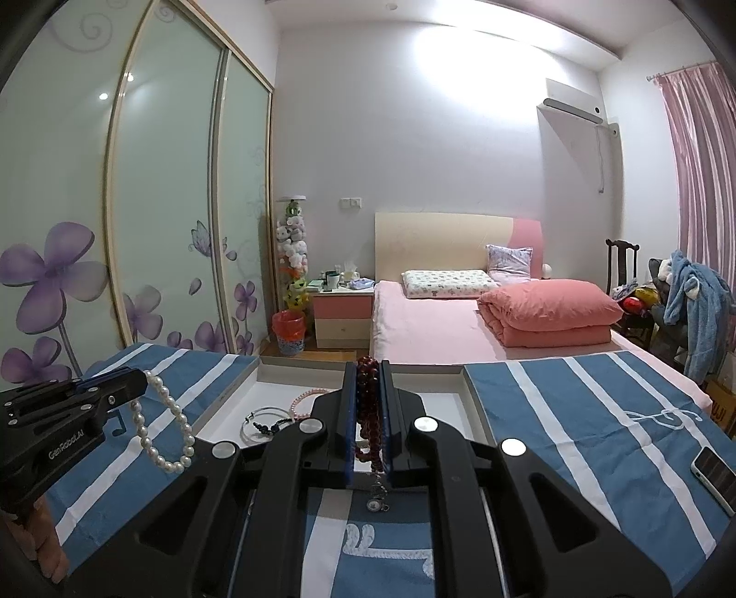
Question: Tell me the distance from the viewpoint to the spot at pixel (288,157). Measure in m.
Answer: It's about 2.13 meters away.

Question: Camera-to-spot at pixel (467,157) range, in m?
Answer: 2.07 meters from the camera.

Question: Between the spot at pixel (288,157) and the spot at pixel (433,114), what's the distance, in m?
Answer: Just about 1.28 meters.

